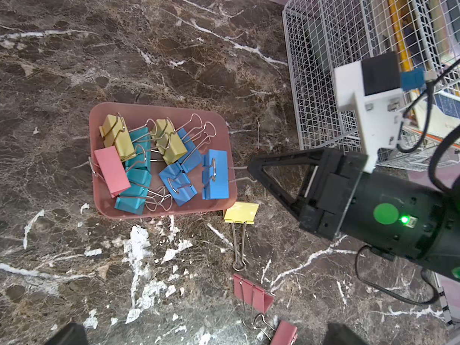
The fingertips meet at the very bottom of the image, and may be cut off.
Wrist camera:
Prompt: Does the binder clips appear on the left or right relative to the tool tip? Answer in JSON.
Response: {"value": "left"}

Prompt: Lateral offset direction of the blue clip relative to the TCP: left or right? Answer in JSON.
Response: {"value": "right"}

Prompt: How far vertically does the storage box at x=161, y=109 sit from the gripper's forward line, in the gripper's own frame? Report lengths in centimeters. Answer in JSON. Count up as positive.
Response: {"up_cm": 3.2}

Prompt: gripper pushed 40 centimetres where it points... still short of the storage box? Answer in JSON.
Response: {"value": false}

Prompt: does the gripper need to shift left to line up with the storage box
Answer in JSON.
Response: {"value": true}

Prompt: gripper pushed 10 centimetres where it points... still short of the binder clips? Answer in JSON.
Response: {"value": true}

